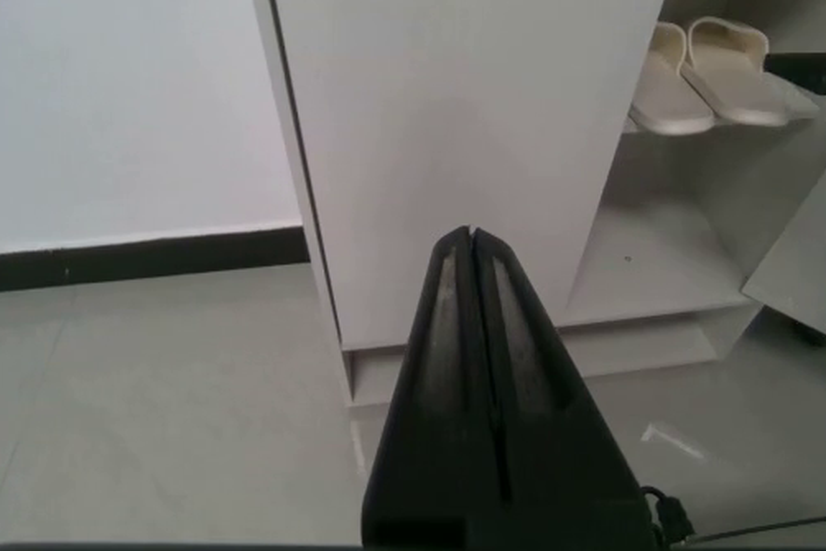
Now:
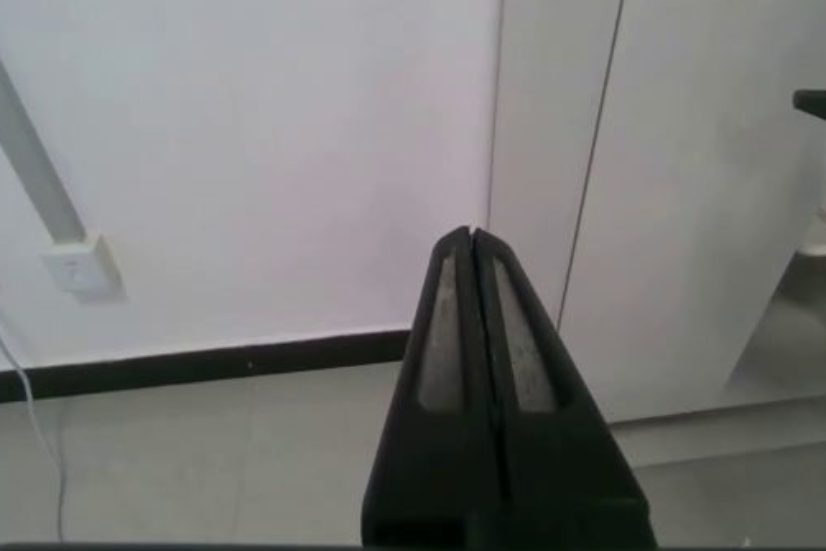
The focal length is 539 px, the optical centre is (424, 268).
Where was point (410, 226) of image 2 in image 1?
[205, 98]
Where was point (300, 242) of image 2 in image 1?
[68, 117]
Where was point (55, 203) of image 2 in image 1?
out of view
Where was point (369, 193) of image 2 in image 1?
[137, 51]
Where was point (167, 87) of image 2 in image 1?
out of view
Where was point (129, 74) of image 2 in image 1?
out of view
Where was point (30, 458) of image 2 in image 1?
out of view
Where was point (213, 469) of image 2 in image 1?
out of view
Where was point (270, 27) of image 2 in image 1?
out of view
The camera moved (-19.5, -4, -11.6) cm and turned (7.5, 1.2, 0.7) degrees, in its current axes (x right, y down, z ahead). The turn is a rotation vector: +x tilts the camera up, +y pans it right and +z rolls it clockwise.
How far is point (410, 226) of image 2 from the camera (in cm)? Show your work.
Match in image 1: (205, 98)
Lens distortion: small
Without the rotation = (205, 98) rotated by (-7.5, -1.2, -0.7) degrees = (197, 174)
Parallax in x = 197 - 410 = -213 px
Pixels from centre = 197 - 424 = -227 px
Depth = (focal length · move right - pixels from centre · move ahead) / parallax = (539 · (-19.5) - (-227) · (-11.6)) / (-213) = (-10510.5 - 2633.2) / (-213) = -13143.7 / (-213) = 61.7 cm
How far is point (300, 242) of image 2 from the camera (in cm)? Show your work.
Match in image 1: (68, 117)
Lens distortion: small
Without the rotation = (68, 117) rotated by (-7.5, -1.2, -0.7) degrees = (60, 194)
Parallax in x = 60 - 300 = -240 px
Pixels from centre = 60 - 424 = -364 px
Depth = (focal length · move right - pixels from centre · move ahead) / parallax = (539 · (-19.5) - (-364) · (-11.6)) / (-240) = (-10510.5 - 4222.4) / (-240) = -14732.9 / (-240) = 61.4 cm
